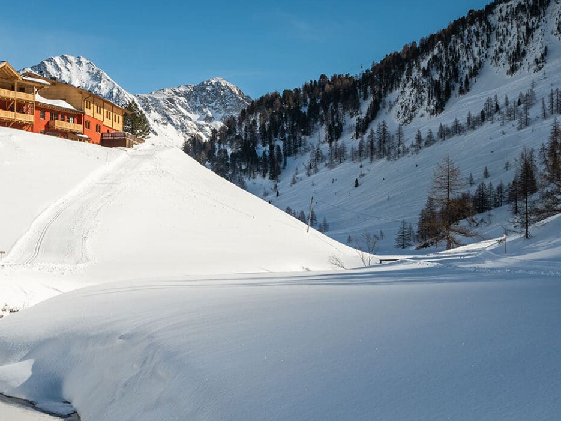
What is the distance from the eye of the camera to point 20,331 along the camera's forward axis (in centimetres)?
1778

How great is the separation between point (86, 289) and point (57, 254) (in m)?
9.47

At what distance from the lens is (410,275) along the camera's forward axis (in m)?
21.3

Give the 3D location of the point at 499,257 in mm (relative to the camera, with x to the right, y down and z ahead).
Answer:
(14437, 2961, 41264)

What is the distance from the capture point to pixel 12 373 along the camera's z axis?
50.5 ft

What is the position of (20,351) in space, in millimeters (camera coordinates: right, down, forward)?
(-7709, 4119, 16697)

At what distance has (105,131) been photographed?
250ft

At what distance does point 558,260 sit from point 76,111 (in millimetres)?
54862

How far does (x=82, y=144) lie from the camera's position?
55743 mm

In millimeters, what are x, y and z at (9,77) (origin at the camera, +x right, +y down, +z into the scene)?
(-30854, -15007, 61050)

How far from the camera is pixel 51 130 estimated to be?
2595 inches

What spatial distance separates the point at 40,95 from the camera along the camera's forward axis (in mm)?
69055

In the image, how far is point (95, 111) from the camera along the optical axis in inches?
2881

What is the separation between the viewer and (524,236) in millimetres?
53943
